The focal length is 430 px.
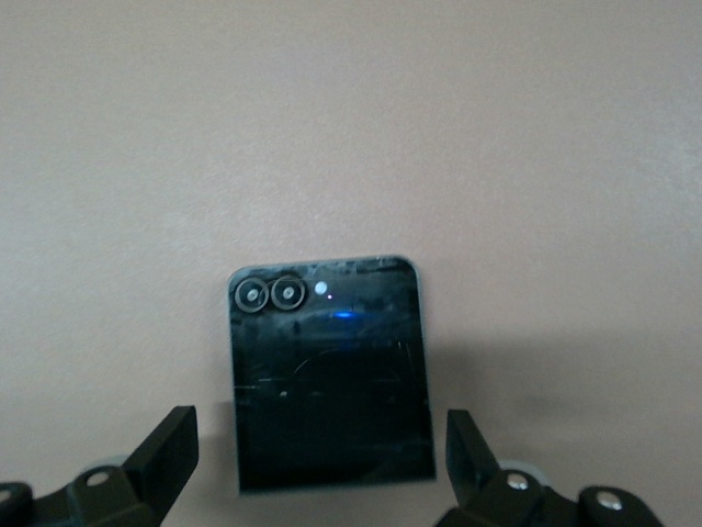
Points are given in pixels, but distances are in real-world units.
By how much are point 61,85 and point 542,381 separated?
23.7cm

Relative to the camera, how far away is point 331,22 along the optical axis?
0.181 m

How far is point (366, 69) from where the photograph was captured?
179 mm

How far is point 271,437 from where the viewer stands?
16.3 centimetres

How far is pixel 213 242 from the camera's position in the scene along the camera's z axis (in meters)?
0.176

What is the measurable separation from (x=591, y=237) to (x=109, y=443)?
21.4 cm

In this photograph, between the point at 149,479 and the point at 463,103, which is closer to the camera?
the point at 149,479

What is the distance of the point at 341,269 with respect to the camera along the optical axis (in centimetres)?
16.8

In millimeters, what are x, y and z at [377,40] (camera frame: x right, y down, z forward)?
(10, -96, 180)

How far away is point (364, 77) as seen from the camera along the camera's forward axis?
17.9 cm

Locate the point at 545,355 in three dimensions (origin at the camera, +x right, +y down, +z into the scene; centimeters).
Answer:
(7.7, 3.6, 17.0)

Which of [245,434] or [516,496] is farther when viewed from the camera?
[245,434]

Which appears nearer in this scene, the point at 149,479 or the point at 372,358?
the point at 149,479

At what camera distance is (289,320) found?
0.165 metres

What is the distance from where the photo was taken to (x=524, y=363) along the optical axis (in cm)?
17.0

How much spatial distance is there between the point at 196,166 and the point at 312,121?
0.052 m

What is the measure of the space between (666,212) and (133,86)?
230mm

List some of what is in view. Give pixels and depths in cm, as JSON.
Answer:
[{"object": "squarish black folded phone", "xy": [330, 384], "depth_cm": 16.3}]
